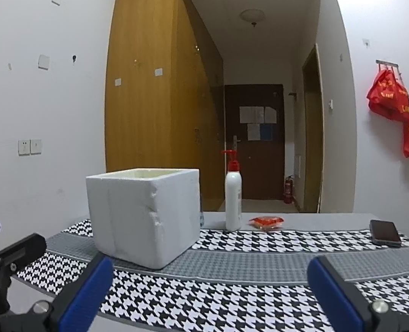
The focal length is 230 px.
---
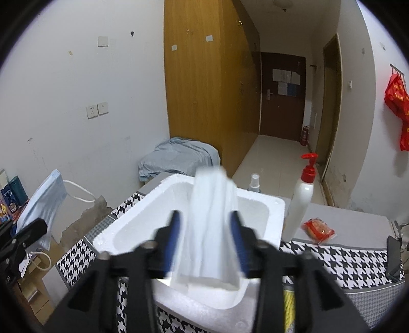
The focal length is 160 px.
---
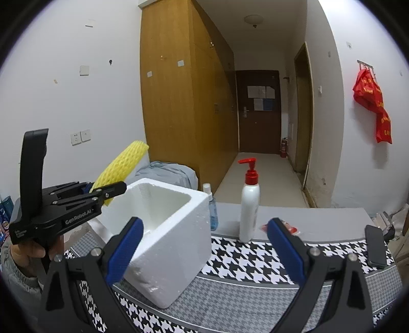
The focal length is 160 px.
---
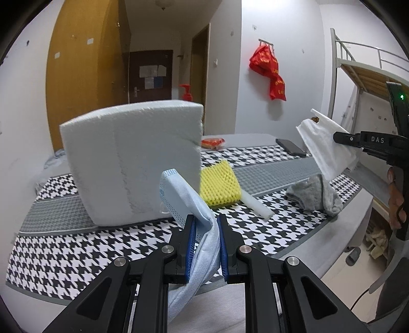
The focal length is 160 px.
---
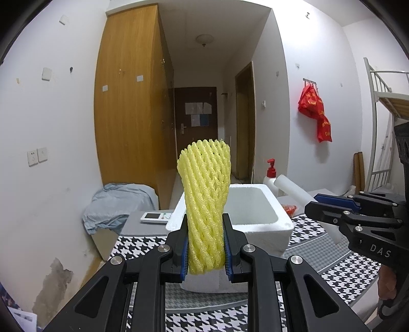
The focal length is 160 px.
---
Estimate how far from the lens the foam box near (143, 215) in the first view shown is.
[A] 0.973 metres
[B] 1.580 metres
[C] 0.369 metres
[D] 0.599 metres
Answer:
C
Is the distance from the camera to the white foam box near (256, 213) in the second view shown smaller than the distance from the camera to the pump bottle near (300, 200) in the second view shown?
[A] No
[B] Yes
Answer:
B
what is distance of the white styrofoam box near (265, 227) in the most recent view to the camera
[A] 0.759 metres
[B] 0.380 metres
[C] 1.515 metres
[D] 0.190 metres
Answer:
D
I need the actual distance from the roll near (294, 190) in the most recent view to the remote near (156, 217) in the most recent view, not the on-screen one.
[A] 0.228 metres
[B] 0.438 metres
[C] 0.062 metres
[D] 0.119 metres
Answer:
B
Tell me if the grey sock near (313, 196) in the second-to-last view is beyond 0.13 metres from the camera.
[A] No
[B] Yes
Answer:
B
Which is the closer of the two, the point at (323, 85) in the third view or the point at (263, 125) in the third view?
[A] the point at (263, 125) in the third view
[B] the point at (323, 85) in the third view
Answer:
B
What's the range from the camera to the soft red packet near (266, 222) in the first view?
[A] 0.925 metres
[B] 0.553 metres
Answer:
B
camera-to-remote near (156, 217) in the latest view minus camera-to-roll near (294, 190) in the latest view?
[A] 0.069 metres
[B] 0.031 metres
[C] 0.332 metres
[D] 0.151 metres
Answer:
C
